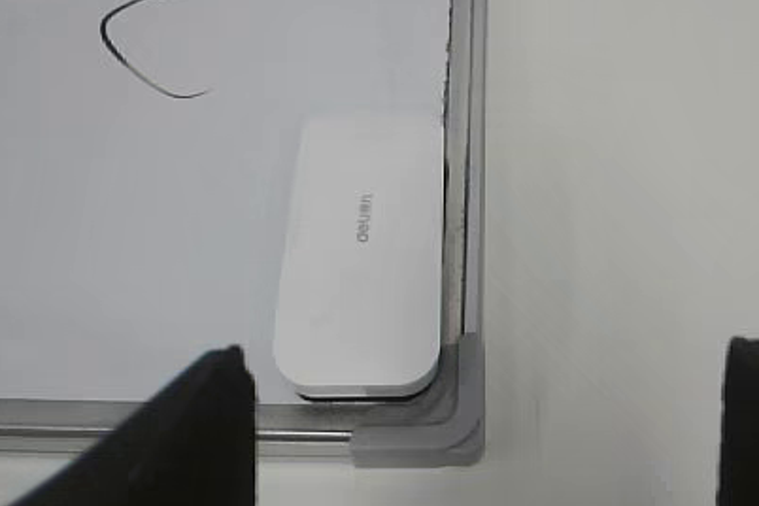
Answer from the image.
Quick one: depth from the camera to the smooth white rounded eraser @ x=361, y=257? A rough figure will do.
39 centimeters
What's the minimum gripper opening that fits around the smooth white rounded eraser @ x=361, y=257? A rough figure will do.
7 centimeters
